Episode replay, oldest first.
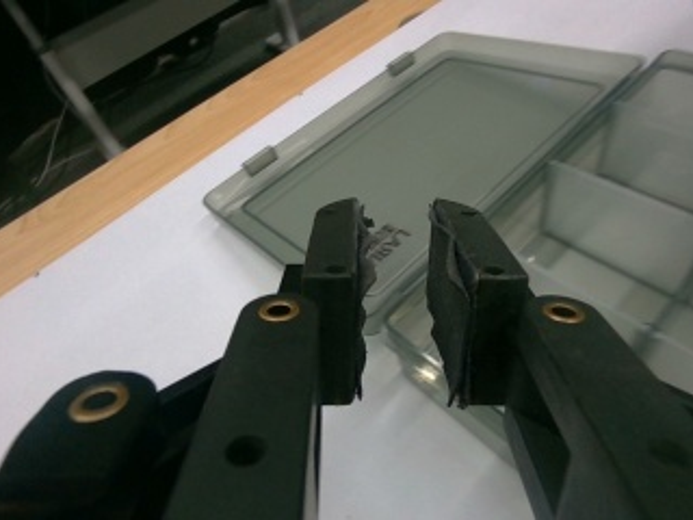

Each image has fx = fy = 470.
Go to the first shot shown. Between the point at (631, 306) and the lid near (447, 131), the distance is 140 mm.
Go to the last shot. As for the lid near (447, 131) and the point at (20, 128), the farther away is the point at (20, 128).
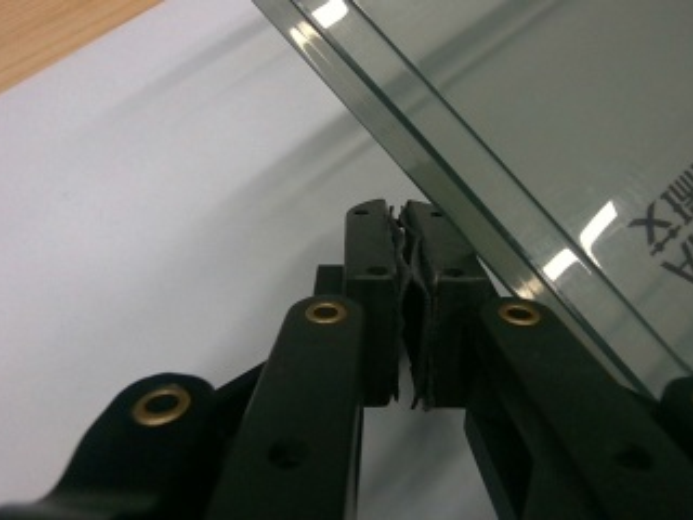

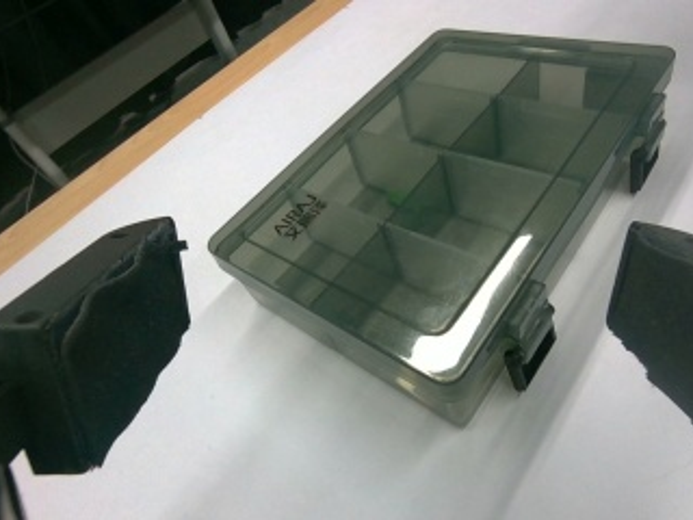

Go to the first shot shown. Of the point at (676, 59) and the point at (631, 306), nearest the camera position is the point at (631, 306).
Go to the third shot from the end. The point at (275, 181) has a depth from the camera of 273 mm.
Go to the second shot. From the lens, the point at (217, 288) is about 113 mm away.
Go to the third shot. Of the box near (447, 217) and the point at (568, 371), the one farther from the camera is the box near (447, 217).
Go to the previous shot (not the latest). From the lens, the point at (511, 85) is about 125 mm away.
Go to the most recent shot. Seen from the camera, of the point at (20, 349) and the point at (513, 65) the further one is the point at (513, 65).
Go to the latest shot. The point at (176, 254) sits 97 mm from the camera.
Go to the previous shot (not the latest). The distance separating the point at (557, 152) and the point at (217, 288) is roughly 89 mm.
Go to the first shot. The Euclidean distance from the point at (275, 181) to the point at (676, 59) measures 210 mm.
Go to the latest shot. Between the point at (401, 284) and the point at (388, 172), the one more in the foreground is the point at (401, 284).
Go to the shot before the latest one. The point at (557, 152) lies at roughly 114 mm from the camera.
